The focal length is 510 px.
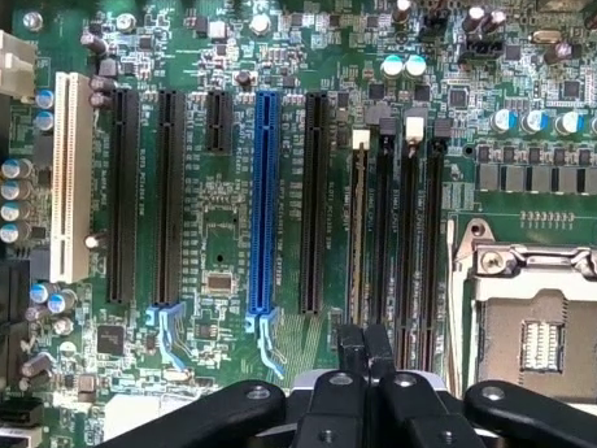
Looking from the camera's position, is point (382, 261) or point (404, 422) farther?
point (382, 261)

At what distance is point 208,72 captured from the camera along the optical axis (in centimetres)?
21.5

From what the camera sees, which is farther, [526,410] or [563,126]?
[563,126]

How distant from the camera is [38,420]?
22.9 centimetres

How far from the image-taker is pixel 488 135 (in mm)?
204

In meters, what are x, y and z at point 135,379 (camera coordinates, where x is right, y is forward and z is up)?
(-0.070, 0.227, -0.067)

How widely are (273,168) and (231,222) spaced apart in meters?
0.031

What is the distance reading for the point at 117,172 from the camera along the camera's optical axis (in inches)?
8.44

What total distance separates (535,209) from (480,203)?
0.073 feet

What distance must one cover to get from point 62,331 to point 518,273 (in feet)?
0.632

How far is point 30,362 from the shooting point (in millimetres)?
221

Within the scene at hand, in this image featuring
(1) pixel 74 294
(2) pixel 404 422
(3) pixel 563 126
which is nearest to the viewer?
(2) pixel 404 422

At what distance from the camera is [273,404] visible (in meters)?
0.102

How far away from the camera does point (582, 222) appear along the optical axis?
0.662ft

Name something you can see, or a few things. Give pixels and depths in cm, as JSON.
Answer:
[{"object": "cpu socket", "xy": [543, 325], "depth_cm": 20.5}, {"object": "motherboard", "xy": [218, 240], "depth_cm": 21.9}]

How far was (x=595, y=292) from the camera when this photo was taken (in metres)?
0.196

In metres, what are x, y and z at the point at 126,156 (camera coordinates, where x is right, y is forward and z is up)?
(-0.072, 0.215, 0.028)

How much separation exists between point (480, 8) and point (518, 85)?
0.115 ft
